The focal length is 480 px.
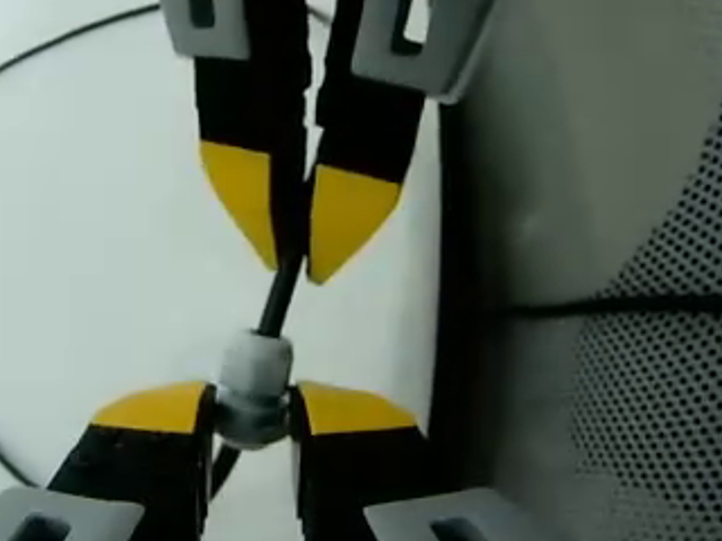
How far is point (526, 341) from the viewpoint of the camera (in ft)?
0.66

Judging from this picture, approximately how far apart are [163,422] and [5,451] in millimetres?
232

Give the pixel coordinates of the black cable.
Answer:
(287, 294)

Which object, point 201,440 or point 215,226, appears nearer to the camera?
point 201,440

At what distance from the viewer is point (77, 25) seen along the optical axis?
0.33m

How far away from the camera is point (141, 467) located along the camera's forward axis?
0.237 feet

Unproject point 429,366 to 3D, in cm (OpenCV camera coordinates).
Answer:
(3.1, 4.2, 20.6)

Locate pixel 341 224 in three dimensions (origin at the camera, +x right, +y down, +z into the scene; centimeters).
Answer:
(-0.5, -1.1, 11.4)

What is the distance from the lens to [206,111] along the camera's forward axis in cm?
10.5

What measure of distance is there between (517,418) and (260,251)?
0.443ft

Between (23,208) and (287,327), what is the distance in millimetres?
219

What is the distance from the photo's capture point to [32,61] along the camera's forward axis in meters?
0.33

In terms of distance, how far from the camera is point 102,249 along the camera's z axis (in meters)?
0.25

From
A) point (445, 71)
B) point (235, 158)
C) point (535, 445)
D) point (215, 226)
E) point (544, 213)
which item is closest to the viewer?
point (445, 71)

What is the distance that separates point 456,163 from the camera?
0.23m

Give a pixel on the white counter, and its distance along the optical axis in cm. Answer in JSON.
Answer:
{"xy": [84, 298], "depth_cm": 24.5}

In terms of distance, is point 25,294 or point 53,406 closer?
point 53,406

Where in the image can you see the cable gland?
(251, 382)

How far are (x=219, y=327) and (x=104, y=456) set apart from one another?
0.518 feet

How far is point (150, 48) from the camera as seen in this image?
0.30 metres
